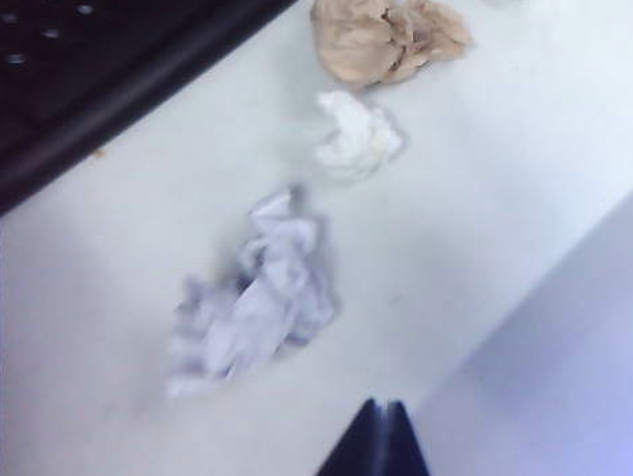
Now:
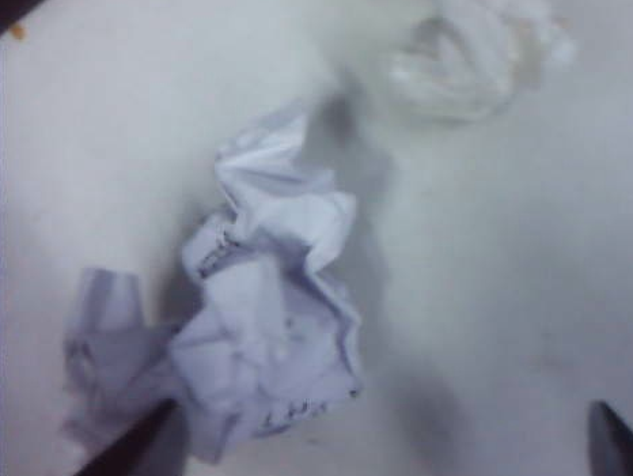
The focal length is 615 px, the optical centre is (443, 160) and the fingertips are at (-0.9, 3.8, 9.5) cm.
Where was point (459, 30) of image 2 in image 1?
[347, 134]
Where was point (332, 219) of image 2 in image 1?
[308, 231]
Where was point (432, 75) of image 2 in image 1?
[335, 154]
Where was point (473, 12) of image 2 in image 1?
[353, 126]
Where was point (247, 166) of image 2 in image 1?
[265, 214]
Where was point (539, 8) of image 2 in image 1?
[384, 123]
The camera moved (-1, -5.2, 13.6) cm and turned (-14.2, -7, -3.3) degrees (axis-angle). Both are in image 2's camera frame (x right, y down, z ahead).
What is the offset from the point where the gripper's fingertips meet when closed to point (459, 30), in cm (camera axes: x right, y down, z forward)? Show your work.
In image 1: (347, 134)
Lens distortion: small
Corrected for the turn = (347, 134) rotated by (14.2, 7, 3.3) degrees = (427, -26)
Disparity in y = -26 - 30 = -56 px
Pixels from centre = -26 - 160 = -186 px
Depth = (focal length × move down - pixels from centre × move ahead) / disparity = (615 × (-5.2) - (-186) × 13.6) / (-56) = (-3198 - (-2529.6)) / (-56) = -668.4 / (-56) = 11.9 cm
Right of the camera = (x - centre x) × depth / focal length = (459 - 443) × 11.9 / 615 = 0.3 cm
Down from the camera = (y - centre y) × depth / focal length = (30 - 160) × 11.9 / 615 = -2.5 cm
From the fingertips = (right, down, depth) - fingertips = (0.3, -2.5, 11.9) - (-0.9, 3.8, 9.5) = (1.2, -6.3, 2.4) cm
Between the fingers? no
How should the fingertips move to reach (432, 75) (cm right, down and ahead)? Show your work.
In image 1: (335, 154)
Lens distortion: small
Corrected for the turn = (335, 154) rotated by (14.2, 7, 3.3) degrees = (414, -5)
Disparity in y = -5 - 75 = -80 px
Pixels from centre = -5 - 160 = -165 px
Depth = (focal length × move down - pixels from centre × move ahead) / disparity = (615 × (-5.2) - (-165) × 13.6) / (-80) = (-3198 - (-2244)) / (-80) = -954 / (-80) = 11.9 cm
Right of the camera = (x - centre x) × depth / focal length = (432 - 443) × 11.9 / 615 = -0.2 cm
Down from the camera = (y - centre y) × depth / focal length = (75 - 160) × 11.9 / 615 = -1.6 cm
From the fingertips = (right, down, depth) - fingertips = (-0.2, -1.6, 11.9) - (-0.9, 3.8, 9.5) = (0.7, -5.4, 2.4) cm
Between the fingers? no
